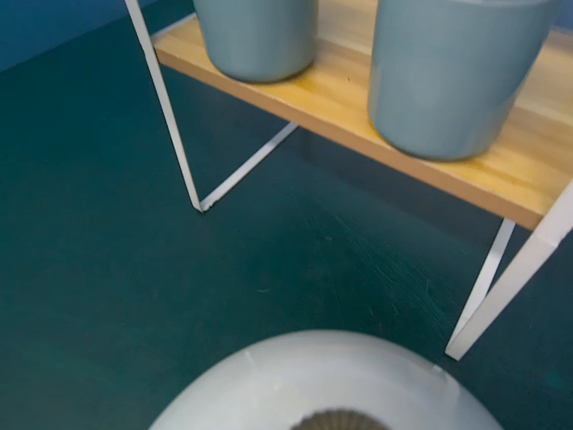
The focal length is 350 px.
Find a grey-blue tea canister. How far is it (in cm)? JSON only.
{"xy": [466, 17], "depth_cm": 13.7}
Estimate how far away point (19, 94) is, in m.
0.519
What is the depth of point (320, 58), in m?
0.250
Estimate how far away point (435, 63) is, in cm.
15.1
